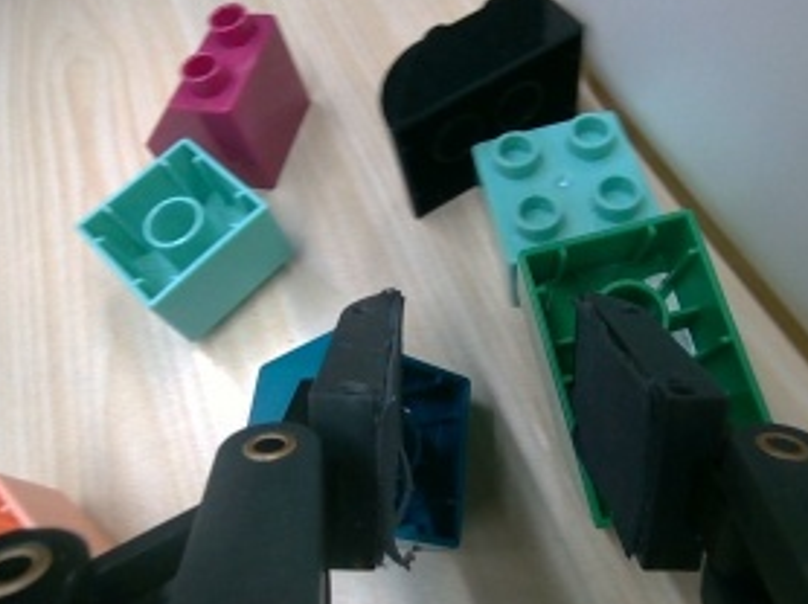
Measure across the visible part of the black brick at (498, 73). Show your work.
Actual size ~ 4.6 cm
Endpoints: (396, 146), (574, 21)
Size in the image = sqrt((574 - 396)**2 + (146 - 21)**2) = 218 px
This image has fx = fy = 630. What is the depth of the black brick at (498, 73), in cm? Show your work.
Depth = focal length * actual size / size in the image = 630 * 4.6 / 218 = 13.3 cm
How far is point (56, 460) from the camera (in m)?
0.14
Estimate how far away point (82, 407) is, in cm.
14.2
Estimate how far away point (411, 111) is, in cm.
12.9
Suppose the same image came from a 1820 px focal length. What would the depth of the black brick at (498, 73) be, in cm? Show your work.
Depth = focal length * actual size / size in the image = 1820 * 4.6 / 218 = 38.4 cm
